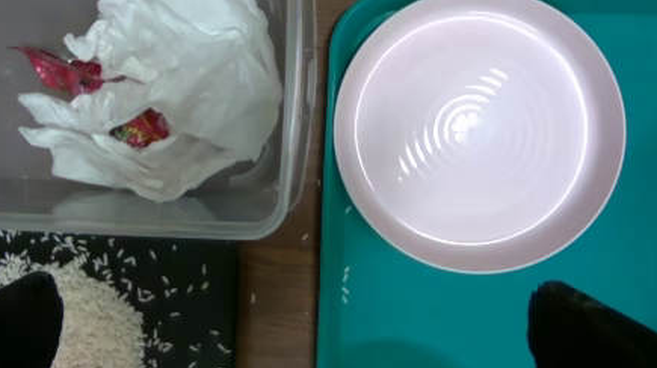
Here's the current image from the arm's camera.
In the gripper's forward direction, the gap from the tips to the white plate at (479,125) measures 22.8 centimetres.
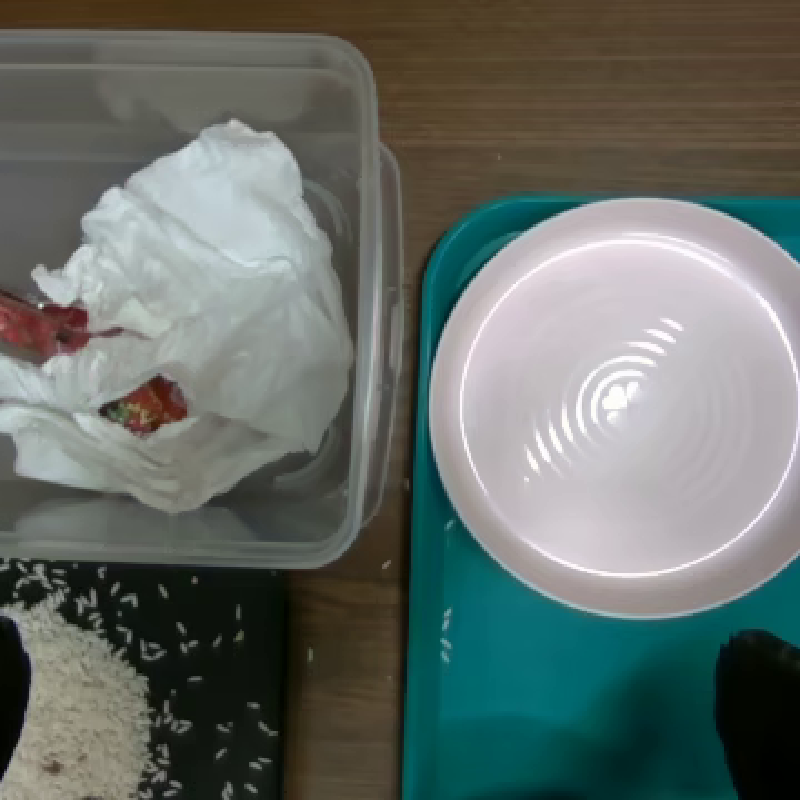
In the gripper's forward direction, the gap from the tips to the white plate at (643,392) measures 23.0 centimetres.
